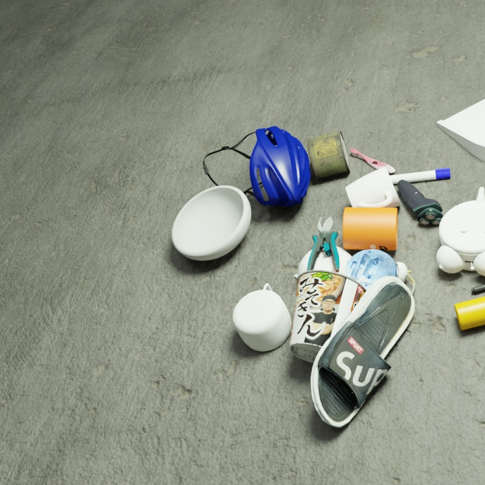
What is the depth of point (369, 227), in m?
1.116
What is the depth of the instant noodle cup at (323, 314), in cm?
101.5
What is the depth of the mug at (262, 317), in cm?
108.4
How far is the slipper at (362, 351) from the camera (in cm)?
95.4
